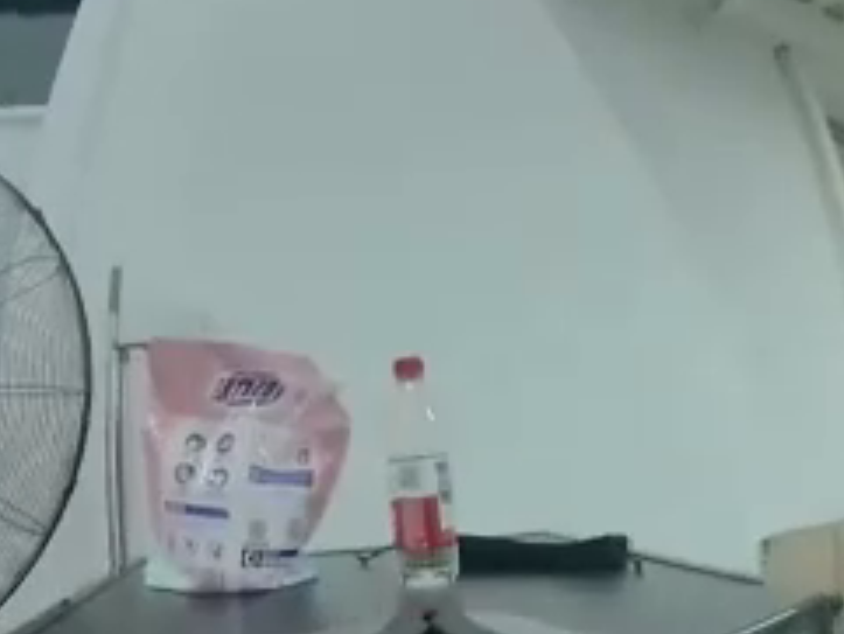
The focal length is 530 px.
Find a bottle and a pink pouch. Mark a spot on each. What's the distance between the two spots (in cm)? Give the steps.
Bottle: at (422, 502), depth ≈ 49.4 cm
Pink pouch: at (243, 425), depth ≈ 52.0 cm
Gap in the image plane ≈ 19.4 cm
Depth gap = 52.0 - 49.4 = 2.6 cm
Straight-line distance = √(gap in the image plane² + depth gap²) = √(19.4² + 2.6²) = 19.6 cm
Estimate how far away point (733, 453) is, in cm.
121.4
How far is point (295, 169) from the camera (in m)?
1.070
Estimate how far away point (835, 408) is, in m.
1.359
